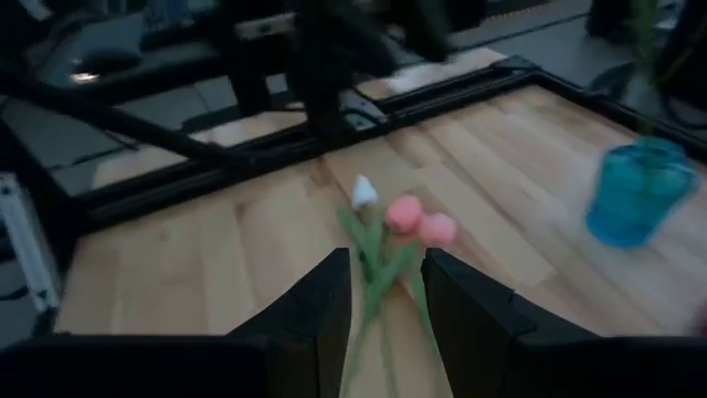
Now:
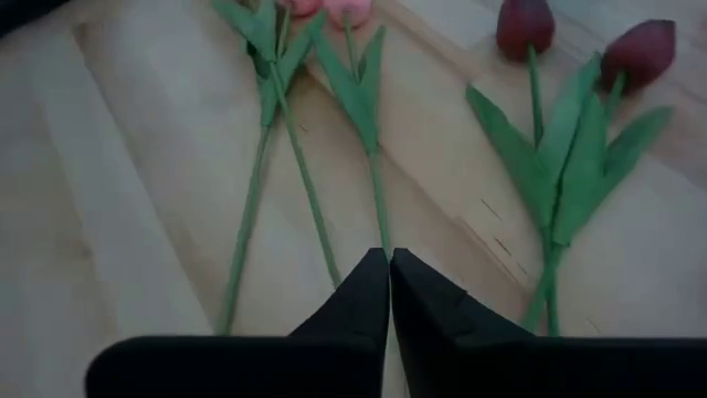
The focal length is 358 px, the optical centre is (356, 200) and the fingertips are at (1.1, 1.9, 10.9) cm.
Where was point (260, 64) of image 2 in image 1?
[367, 270]
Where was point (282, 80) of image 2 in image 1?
[382, 284]
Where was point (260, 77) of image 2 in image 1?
[366, 281]
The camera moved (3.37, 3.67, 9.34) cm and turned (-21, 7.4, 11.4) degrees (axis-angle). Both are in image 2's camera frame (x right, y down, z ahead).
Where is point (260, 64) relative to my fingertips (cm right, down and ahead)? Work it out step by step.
In image 1: (367, 270)
Lens distortion: small
With the camera's turn undone = (367, 270) rotated by (21, -7.4, -11.4) degrees = (321, 139)
Parallax in y = 139 − 64 = 75 px
Pixels from centre = 139 − 200 = -61 px
Depth = (focal length × move down − pixels from centre × move ahead) / parallax = (358 × 3.67 − (-61) × 9.34) / 75 = (1313.86 − (-569.74)) / 75 = 1883.6 / 75 = 25.1 cm
Right of the camera = (x − centre x) × depth / focal length = (260 − 356) × 25.1 / 358 = -6.7 cm
Down from the camera = (y − centre y) × depth / focal length = (64 − 200) × 25.1 / 358 = -9.5 cm
From the fingertips = (right, down, depth) − fingertips = (-6.7, -9.5, 25.1) − (1.1, 1.9, 10.9) = (-7.8, -11.4, 14.2) cm
Is that point where the fingertips would close? no
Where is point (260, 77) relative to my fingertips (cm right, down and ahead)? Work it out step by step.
In image 1: (366, 281)
Lens distortion: small
With the camera's turn undone = (366, 281) rotated by (21, -7.4, -11.4) degrees = (322, 150)
Parallax in y = 150 − 77 = 73 px
Pixels from centre = 150 − 200 = -50 px
Depth = (focal length × move down − pixels from centre × move ahead) / parallax = (358 × 3.67 − (-50) × 9.34) / 73 = (1313.86 − (-467)) / 73 = 1780.86 / 73 = 24.4 cm
Right of the camera = (x − centre x) × depth / focal length = (260 − 356) × 24.4 / 358 = -6.5 cm
Down from the camera = (y − centre y) × depth / focal length = (77 − 200) × 24.4 / 358 = -8.4 cm
From the fingertips = (right, down, depth) − fingertips = (-6.5, -8.4, 24.4) − (1.1, 1.9, 10.9) = (-7.6, -10.3, 13.5) cm
Is that point where the fingertips would close? no
